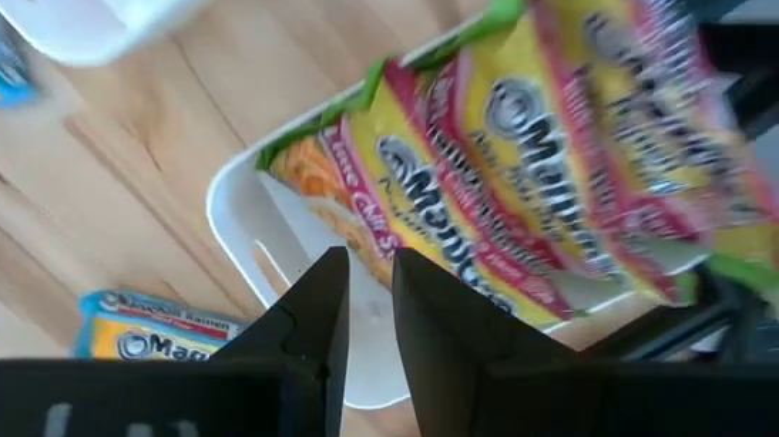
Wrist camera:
Once the photo is flipped left to right, which side of the frame holds the white tray at 261,217, left or right?
Right.

If you read the photo like a line of English text, does the white tray at 261,217 come after or before the middle?
Before.

